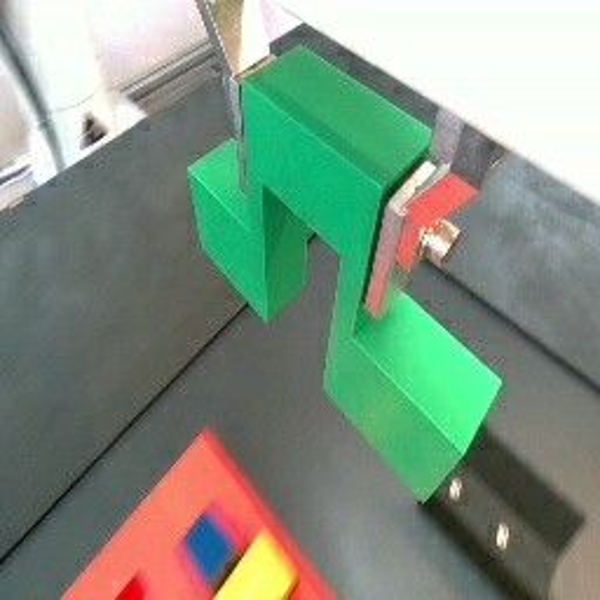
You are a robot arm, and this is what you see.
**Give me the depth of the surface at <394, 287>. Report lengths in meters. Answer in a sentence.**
The surface at <394, 287> has a depth from the camera of 0.134 m.

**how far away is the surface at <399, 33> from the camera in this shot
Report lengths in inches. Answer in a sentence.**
From the viewpoint of this photo, the surface at <399, 33> is 2.9 in away.

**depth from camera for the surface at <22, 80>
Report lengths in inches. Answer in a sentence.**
The surface at <22, 80> sits 16.6 in from the camera.

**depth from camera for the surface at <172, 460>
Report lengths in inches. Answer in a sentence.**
From the viewpoint of this photo, the surface at <172, 460> is 15.6 in away.

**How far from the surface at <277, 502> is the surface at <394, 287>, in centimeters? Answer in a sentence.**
distance from the surface at <394, 287> to the surface at <277, 502> is roughly 29.4 cm

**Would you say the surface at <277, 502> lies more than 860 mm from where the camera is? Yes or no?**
No.

